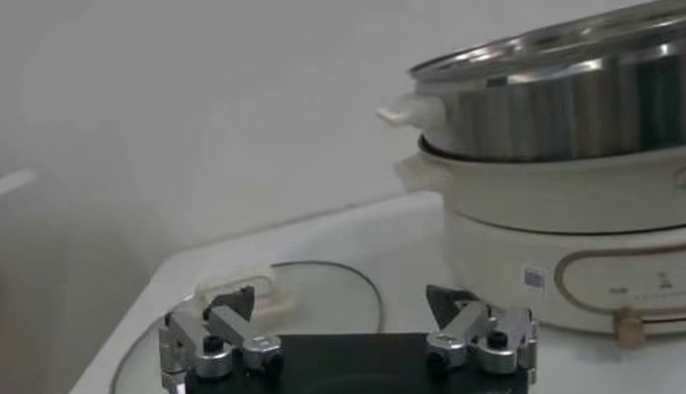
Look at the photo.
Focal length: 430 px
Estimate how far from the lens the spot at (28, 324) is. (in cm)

That's 77.3 centimeters.

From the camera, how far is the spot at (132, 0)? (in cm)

It's roughly 63.2 centimeters from the lens.

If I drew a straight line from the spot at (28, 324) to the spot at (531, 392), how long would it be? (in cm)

I get 87.3 centimeters.

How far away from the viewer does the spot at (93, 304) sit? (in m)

That's 0.771 meters.

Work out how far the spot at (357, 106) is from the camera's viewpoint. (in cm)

Depth: 70.1 centimeters.

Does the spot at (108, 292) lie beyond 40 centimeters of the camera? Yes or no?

Yes.

